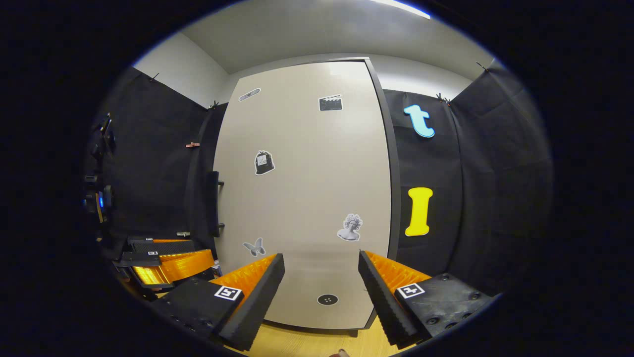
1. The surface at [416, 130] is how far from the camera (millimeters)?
From the viewpoint of this photo, the surface at [416, 130] is 796 mm away.
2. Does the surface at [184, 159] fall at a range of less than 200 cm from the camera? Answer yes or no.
yes
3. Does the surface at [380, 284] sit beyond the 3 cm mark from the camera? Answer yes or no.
yes
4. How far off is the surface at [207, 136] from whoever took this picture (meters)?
The estimated depth of the surface at [207, 136] from the camera is 0.980 m.
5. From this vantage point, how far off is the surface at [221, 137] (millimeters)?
From where the picture was taken, the surface at [221, 137] is about 362 mm away.
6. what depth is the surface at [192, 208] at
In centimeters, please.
From where the picture was taken, the surface at [192, 208] is about 86.9 cm away.
